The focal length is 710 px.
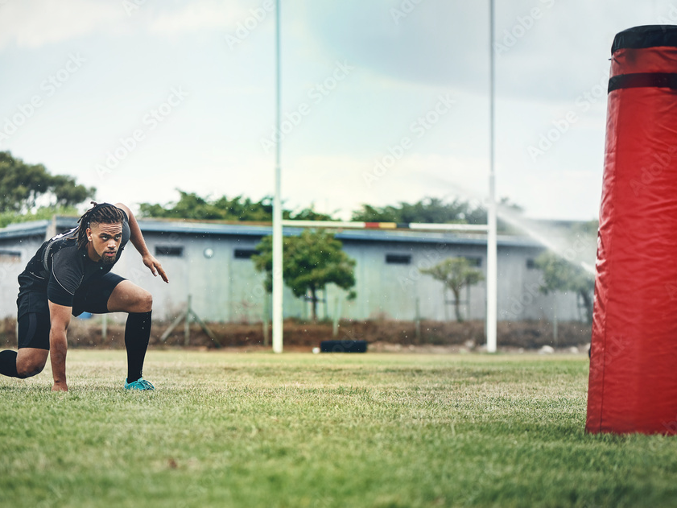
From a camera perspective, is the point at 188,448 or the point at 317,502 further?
the point at 188,448

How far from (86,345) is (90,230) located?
12376mm

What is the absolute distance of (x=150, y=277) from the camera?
17241 mm

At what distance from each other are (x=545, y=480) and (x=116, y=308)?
483 cm

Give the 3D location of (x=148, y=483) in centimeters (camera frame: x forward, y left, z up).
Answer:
(306, 82, -99)

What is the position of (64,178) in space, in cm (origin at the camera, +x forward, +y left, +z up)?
(3432, 1319, 365)

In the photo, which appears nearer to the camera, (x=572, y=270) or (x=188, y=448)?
(x=188, y=448)

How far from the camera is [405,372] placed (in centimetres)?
1032

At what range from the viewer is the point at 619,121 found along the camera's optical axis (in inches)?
182

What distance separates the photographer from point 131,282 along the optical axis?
7076mm

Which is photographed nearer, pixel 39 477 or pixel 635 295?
pixel 39 477

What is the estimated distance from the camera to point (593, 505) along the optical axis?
2883 millimetres

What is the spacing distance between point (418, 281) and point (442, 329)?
285 centimetres

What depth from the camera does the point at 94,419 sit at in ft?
15.6

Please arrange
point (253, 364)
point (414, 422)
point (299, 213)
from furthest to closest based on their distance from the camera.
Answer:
point (299, 213) → point (253, 364) → point (414, 422)

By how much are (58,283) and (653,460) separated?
5.25 m

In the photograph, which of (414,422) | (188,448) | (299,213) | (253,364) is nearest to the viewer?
(188,448)

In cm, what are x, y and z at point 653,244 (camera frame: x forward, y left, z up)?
(441, -198, 6)

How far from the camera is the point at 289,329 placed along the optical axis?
838 inches

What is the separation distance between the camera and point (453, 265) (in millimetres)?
23673

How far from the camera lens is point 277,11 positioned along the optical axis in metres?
17.8

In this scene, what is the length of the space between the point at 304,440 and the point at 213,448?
0.55m

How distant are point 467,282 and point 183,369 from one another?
1485cm
